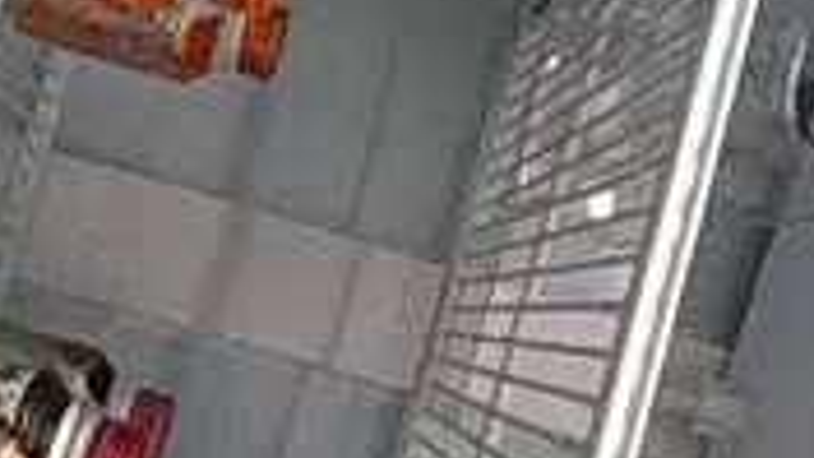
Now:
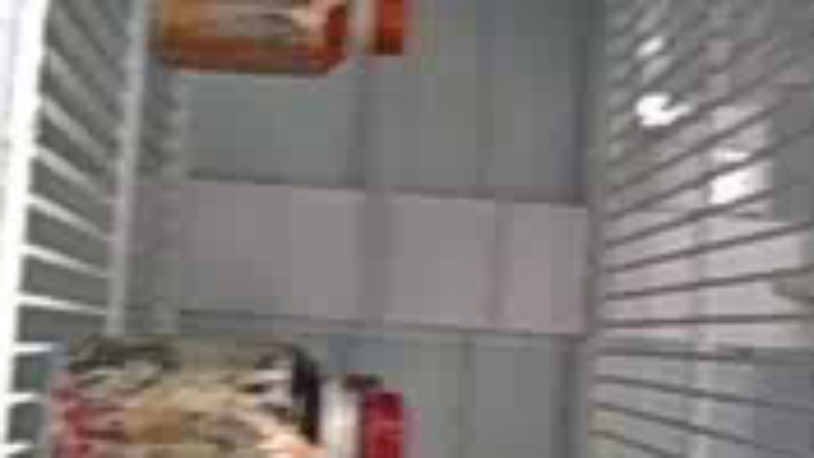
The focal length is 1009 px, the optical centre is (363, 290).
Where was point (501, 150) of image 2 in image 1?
[376, 190]
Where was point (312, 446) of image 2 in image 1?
out of view
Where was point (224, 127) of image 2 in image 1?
[104, 105]
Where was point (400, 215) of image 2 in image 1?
[257, 234]
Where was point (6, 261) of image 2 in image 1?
out of view
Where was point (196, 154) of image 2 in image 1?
[66, 128]
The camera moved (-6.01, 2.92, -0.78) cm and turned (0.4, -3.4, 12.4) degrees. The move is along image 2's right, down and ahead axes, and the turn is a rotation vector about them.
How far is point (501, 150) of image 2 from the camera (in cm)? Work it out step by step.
In image 1: (376, 190)
Lens distortion: small
With the camera's turn undone = (376, 190) rotated by (-0.4, 3.4, -12.4) degrees = (414, 190)
Parallax in x = 414 - 501 = -87 px
Pixels from centre = 414 - 363 = 51 px
Depth = (focal length * move right - pixels from centre * move ahead) / parallax = (1009 * (-6.01) - 51 * (-0.78)) / (-87) = (-6064.09 - (-39.78)) / (-87) = -6024.31 / (-87) = 69.2 cm
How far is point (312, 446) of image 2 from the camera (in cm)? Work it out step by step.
In image 1: out of view, so can't triangulate
Estimated depth ≈ 36.6 cm
